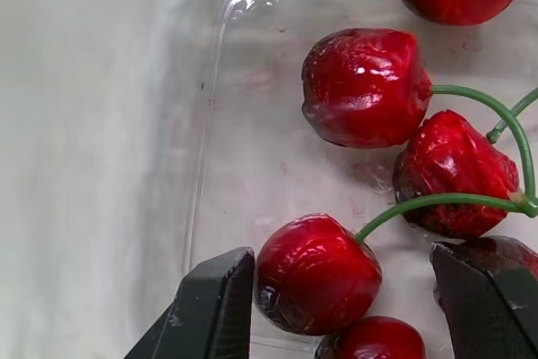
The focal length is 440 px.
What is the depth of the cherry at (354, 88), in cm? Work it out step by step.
Physical span ≈ 2.9 cm
Edge pixels: (303, 88), (430, 88)
Apparent span = 430 − 303 = 127 px
Depth = focal length × physical span ÷ apparent span = 440 × 2.9 ÷ 127 = 10.0 cm
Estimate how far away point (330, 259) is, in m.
0.102
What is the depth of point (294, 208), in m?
0.125
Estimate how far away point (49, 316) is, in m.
0.131
